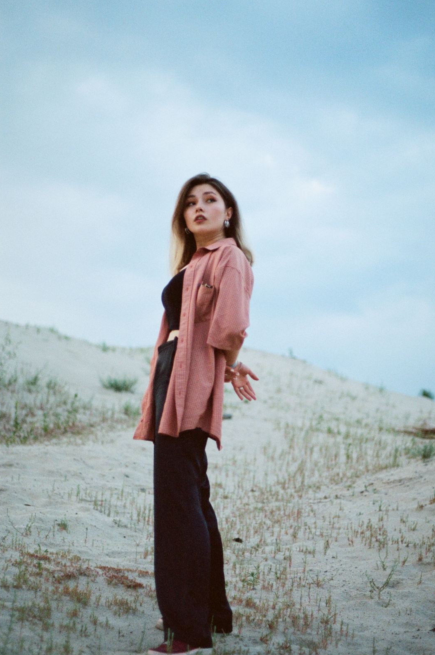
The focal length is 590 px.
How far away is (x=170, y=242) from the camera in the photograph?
12.6 feet

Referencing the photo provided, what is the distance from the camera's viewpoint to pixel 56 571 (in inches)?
156

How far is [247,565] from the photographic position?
4.96 m

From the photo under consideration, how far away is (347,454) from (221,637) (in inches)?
265

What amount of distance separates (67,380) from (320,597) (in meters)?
11.1

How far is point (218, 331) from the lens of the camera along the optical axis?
3.06m

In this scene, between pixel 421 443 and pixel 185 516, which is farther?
pixel 421 443

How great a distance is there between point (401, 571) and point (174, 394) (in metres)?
2.94

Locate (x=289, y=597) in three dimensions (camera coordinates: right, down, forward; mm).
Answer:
(513, 1941, 4224)

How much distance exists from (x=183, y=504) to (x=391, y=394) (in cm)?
2231

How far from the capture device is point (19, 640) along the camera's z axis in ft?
9.10

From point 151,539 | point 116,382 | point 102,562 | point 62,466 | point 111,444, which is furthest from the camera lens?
point 116,382

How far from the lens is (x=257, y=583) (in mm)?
4490

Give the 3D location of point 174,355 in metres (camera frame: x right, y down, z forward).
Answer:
(-0.23, 0.15, 3.19)

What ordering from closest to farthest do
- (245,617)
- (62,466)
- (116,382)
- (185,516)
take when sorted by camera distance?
(185,516)
(245,617)
(62,466)
(116,382)

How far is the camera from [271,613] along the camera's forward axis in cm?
390

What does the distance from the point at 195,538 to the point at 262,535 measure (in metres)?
3.07

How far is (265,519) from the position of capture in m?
6.49

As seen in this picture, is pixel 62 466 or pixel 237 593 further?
pixel 62 466

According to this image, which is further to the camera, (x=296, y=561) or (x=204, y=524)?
(x=296, y=561)

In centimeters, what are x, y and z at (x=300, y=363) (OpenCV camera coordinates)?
(370, 161, 2650)

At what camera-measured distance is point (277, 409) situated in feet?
52.3

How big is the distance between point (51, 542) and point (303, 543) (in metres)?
2.39
